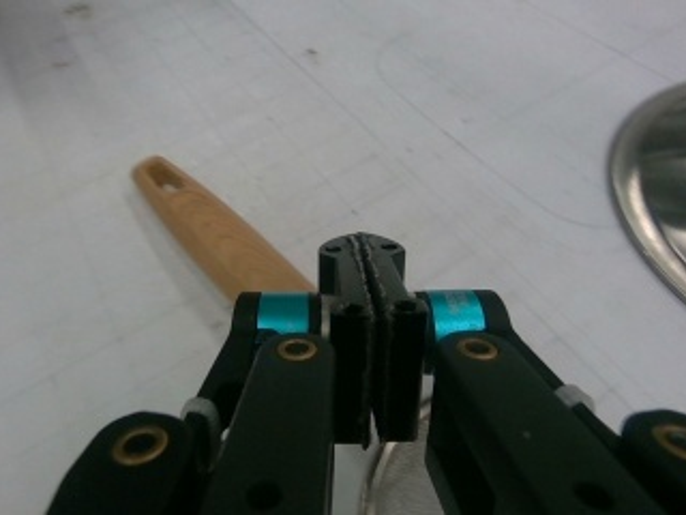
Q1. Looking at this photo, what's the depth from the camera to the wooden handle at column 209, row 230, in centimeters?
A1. Roughly 16.7 centimeters

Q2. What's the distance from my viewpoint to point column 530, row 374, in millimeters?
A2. Roughly 65 millimeters

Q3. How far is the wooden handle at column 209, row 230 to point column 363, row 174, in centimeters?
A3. Roughly 6.6 centimeters

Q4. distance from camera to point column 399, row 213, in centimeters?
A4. Roughly 18.0 centimeters

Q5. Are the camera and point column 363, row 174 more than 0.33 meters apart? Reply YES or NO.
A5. NO

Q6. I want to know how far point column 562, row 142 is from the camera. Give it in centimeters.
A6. Roughly 19.9 centimeters

